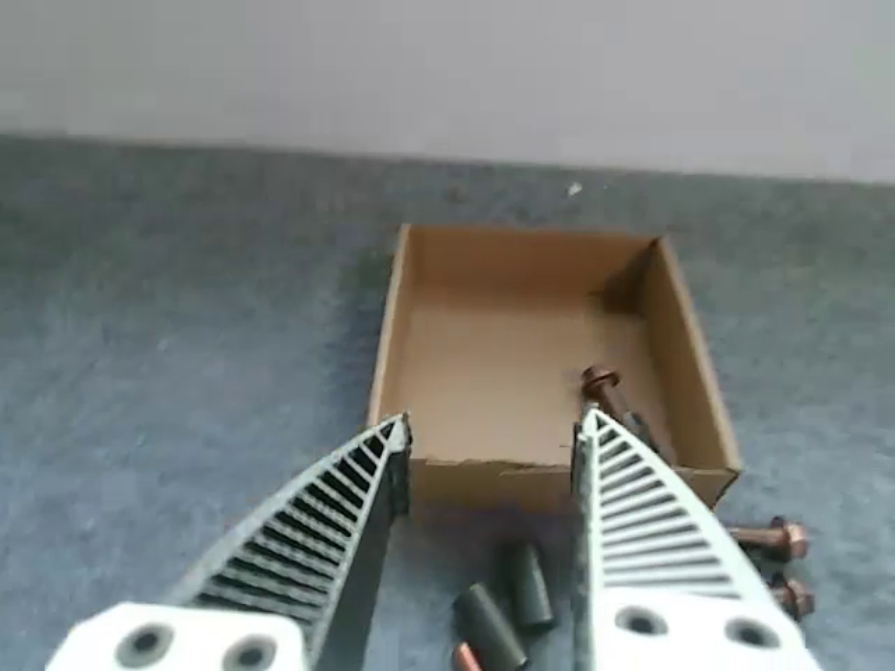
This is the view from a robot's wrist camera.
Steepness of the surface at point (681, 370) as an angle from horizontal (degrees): 87 degrees
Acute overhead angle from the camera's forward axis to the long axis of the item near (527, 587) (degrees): 4 degrees
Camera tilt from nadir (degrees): 43 degrees
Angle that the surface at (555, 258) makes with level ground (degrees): 90 degrees
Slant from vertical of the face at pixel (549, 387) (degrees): 90 degrees
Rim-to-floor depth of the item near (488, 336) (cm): 4.9 centimeters
